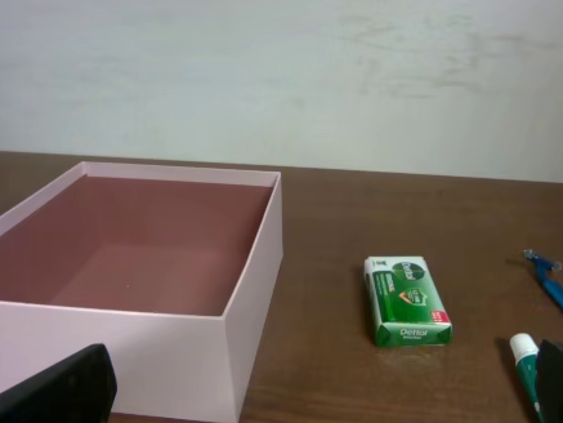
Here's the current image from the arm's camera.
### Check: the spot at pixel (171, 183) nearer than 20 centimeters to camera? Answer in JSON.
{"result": false}

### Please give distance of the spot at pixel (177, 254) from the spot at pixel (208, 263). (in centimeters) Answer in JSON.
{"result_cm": 3.7}

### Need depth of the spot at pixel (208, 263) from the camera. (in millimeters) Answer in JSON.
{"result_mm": 420}

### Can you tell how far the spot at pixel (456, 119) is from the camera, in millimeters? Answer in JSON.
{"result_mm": 561}

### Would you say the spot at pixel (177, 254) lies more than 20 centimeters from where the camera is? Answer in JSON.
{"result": true}

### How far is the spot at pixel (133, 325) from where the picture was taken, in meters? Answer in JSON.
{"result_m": 0.228}

